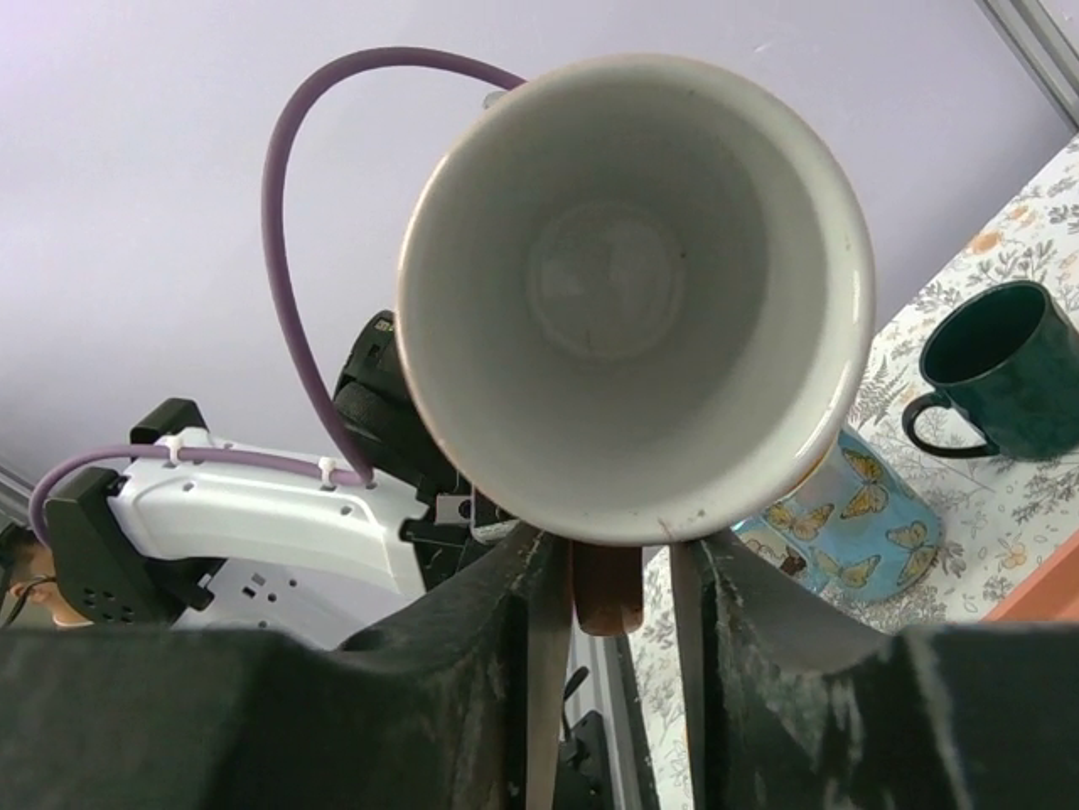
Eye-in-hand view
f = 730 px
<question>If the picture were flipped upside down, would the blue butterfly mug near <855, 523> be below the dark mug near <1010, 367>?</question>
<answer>No</answer>
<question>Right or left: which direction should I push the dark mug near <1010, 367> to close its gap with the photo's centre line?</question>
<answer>Left</answer>
